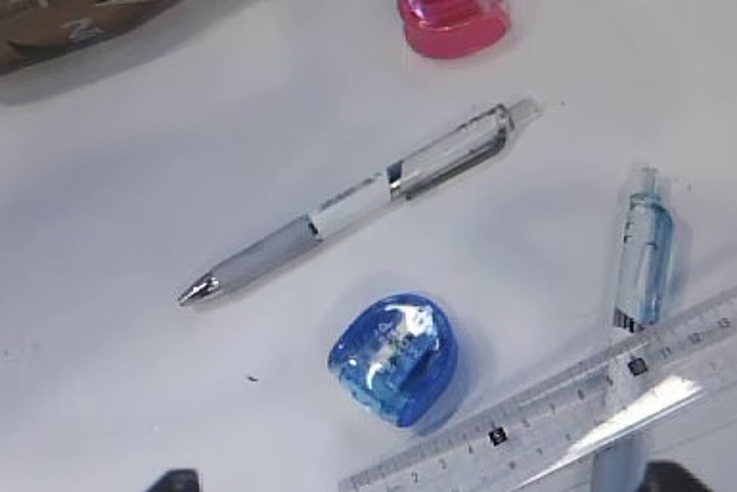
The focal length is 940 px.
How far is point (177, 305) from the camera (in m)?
0.347
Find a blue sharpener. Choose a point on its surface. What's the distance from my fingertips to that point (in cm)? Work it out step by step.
Where the fingertips would meet: pixel (411, 491), depth: about 12.1 cm
Blue sharpener: pixel (395, 358), depth: about 30.6 cm
Ahead = object depth - fingertip depth = 30.6 - 12.1 = 18.5 cm
Right of the fingertips: about -0.7 cm
Down from the fingertips: about -0.4 cm
Distance = sqrt(ahead^2 + right^2 + down^2) = sqrt(18.5^2 + (-0.7)^2 + (-0.4)^2) = 18.5 cm
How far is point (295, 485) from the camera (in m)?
0.313
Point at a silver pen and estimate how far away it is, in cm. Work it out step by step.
Position in the image: (358, 201)
Edges: (178, 299), (534, 110)
Apparent span = sqrt((534 - 178)^2 + (299 - 110)^2) = 403 px
Real span: about 15.0 cm
Distance from the camera = focal length * real span / apparent span = 940 * 15.0 / 403 = 35.0 cm
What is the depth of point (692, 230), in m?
0.326
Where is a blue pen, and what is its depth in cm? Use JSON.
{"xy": [642, 270], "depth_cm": 31.5}
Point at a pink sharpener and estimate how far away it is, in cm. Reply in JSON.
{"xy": [456, 6], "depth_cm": 36.2}
